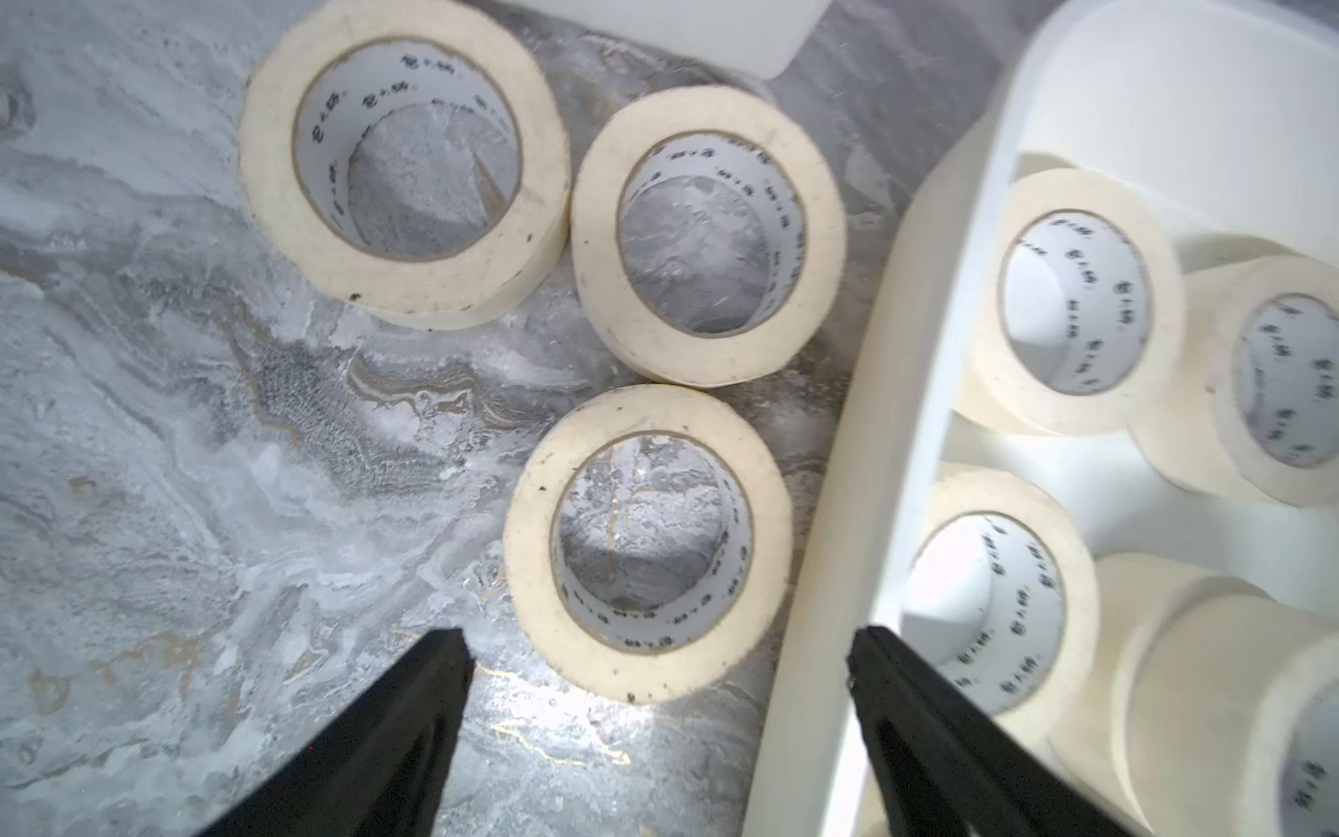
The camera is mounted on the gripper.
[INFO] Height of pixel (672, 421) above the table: 35 mm
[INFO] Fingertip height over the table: 121 mm
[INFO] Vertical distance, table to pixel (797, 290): 36 mm
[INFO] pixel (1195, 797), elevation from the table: 57 mm
